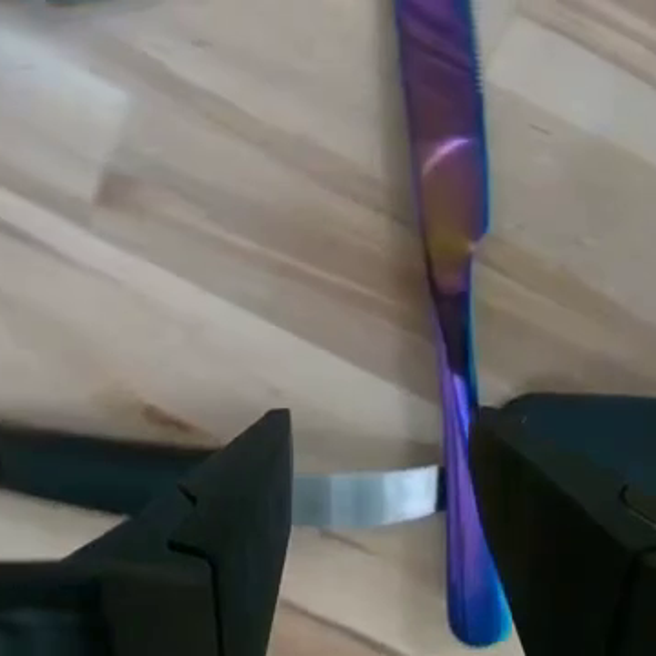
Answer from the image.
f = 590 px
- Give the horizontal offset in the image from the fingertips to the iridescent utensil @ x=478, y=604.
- Right 3.4cm
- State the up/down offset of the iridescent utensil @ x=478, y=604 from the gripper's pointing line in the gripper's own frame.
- Down 8.9cm
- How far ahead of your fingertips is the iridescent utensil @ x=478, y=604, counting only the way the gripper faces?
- About 4.6cm
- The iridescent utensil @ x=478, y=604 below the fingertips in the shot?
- Yes
